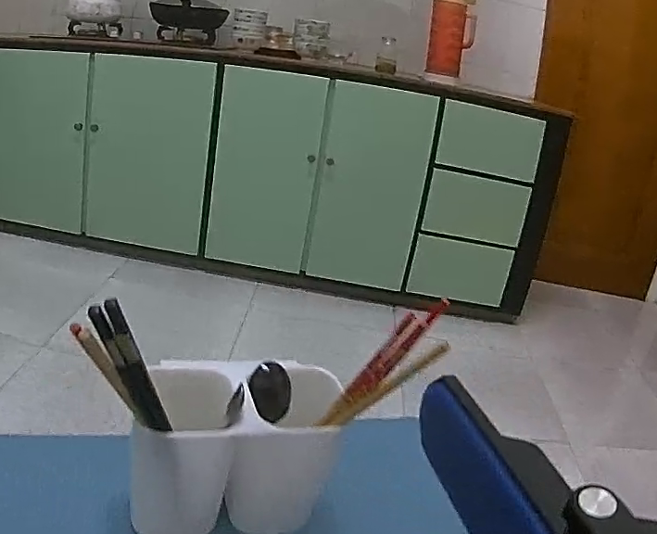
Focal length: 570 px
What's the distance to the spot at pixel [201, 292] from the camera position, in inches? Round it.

75 in.

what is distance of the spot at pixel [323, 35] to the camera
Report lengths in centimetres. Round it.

182 cm.

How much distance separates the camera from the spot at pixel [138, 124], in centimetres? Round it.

184 cm.

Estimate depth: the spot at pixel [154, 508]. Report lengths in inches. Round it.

14 in.

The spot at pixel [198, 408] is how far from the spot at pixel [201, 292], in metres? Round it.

1.54 m.

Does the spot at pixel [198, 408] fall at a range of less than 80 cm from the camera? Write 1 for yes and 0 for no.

1

